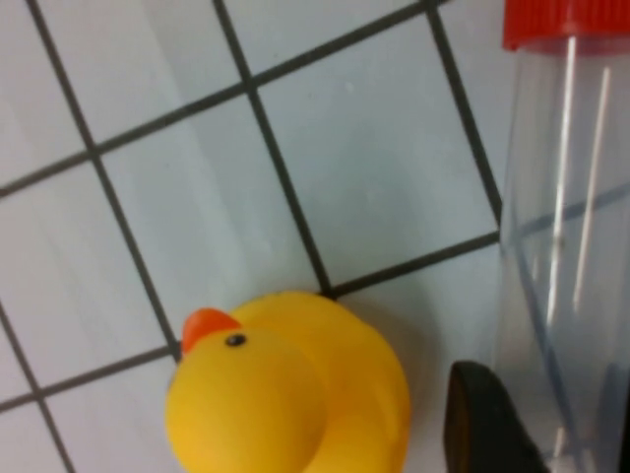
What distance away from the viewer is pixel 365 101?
0.15 meters

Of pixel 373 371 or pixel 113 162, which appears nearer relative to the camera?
pixel 373 371

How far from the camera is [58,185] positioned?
0.17 meters

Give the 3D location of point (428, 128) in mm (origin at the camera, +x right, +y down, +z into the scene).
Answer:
(30, -29, 149)

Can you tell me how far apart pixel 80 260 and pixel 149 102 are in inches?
1.89

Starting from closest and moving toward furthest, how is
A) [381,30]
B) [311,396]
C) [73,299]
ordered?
[311,396]
[381,30]
[73,299]

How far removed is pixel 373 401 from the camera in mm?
137

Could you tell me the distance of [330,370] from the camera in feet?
0.43

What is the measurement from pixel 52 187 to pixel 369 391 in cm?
10.3

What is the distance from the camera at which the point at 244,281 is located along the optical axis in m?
0.16

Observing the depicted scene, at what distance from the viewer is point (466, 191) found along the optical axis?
0.15 metres

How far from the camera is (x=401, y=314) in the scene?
15.6 cm

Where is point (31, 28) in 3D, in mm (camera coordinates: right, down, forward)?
(-75, -58, 162)

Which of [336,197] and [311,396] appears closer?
[311,396]

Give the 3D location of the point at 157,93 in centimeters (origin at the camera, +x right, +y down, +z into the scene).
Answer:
(-4.0, -4.0, 15.9)

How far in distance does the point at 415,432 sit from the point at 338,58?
0.327 ft

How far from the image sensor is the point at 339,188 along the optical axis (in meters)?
0.15

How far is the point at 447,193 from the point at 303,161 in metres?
0.04

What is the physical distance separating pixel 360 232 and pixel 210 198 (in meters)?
0.04

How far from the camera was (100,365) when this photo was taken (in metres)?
0.17

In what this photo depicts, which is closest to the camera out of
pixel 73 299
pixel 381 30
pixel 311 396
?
pixel 311 396

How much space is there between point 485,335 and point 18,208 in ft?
0.43
